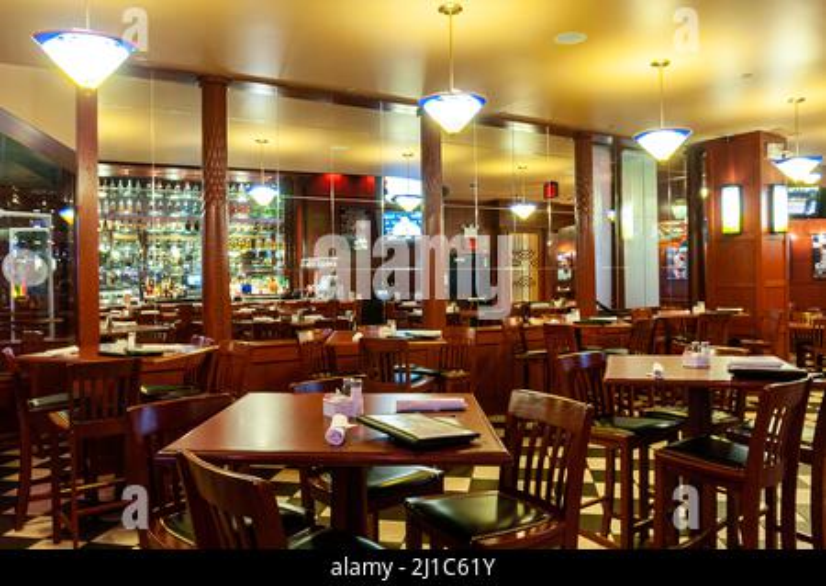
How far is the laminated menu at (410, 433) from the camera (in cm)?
211.7
